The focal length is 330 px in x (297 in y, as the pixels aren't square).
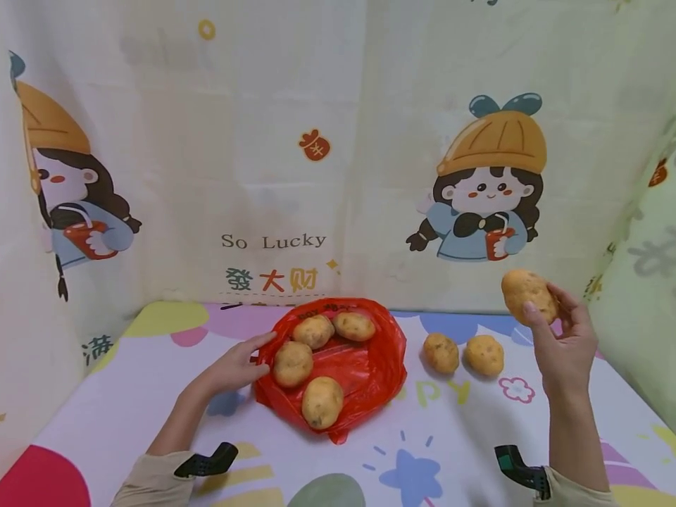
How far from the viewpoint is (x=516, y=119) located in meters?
0.584

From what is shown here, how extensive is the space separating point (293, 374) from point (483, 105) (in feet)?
2.022

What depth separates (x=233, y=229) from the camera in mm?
643

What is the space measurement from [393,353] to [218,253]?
411mm

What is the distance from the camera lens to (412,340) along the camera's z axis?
682mm

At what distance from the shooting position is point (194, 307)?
2.771ft

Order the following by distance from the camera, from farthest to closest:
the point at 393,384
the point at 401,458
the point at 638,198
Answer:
the point at 638,198, the point at 393,384, the point at 401,458

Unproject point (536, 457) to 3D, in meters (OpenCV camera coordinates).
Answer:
(0.302, 0.345, 0.487)

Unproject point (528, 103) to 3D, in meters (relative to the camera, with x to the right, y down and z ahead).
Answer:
(0.338, -0.296, 0.570)

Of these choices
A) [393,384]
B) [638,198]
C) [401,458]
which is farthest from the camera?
[638,198]

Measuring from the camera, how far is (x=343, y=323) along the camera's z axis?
657mm

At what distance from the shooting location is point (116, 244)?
63.2 centimetres

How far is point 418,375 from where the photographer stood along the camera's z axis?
23.70 inches

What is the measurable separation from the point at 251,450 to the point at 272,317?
313 millimetres

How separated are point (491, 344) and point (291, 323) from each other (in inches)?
15.27

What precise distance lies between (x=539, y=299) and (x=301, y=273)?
0.460 meters

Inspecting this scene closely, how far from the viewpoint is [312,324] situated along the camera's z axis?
640mm

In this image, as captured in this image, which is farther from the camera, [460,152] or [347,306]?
[347,306]

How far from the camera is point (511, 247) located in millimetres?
715

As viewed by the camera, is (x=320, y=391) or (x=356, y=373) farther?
(x=356, y=373)

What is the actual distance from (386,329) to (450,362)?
0.435ft

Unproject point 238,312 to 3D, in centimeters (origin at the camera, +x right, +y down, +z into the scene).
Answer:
(-22.4, 14.7, 73.9)

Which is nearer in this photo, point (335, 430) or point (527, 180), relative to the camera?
point (335, 430)
